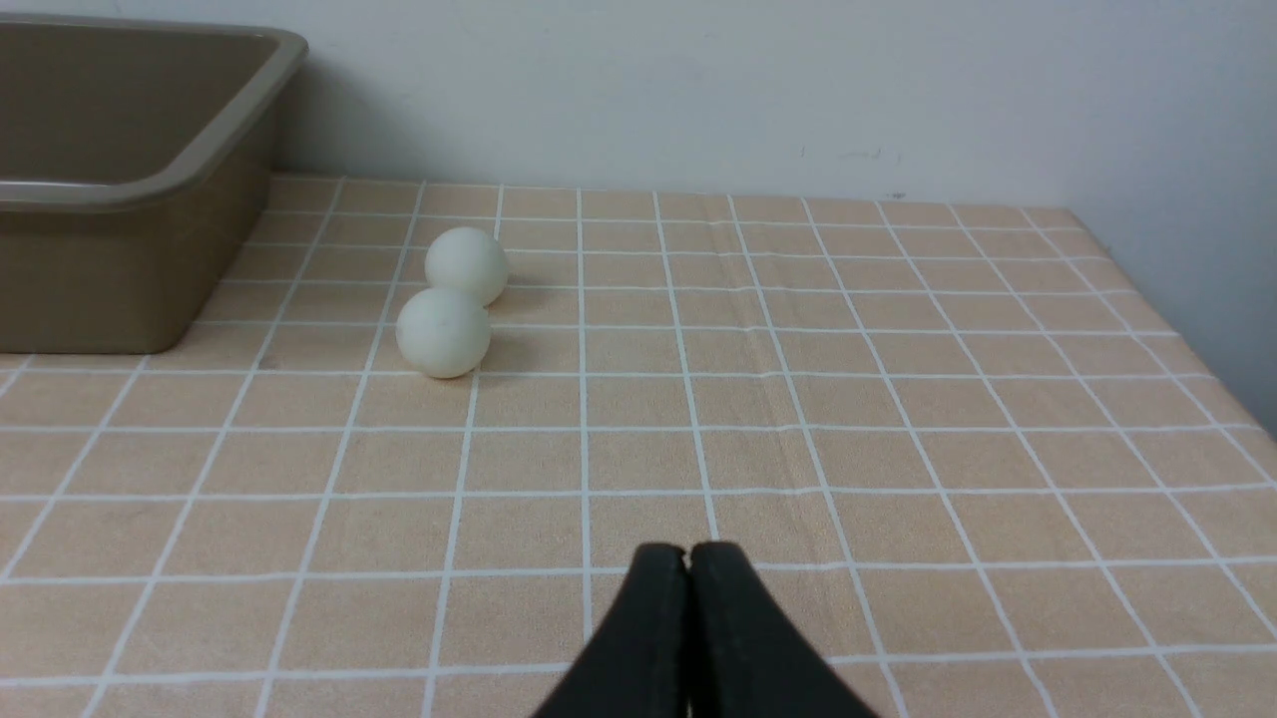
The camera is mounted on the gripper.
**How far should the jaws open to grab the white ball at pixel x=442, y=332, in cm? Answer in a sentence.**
The white ball at pixel x=442, y=332 is roughly 3.9cm across.

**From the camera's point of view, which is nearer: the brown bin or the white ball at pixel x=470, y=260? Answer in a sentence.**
Comparing the brown bin with the white ball at pixel x=470, y=260, the nearer to the camera is the white ball.

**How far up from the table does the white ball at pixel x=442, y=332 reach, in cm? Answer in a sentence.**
In this pose, the height of the white ball at pixel x=442, y=332 is 3.7cm.

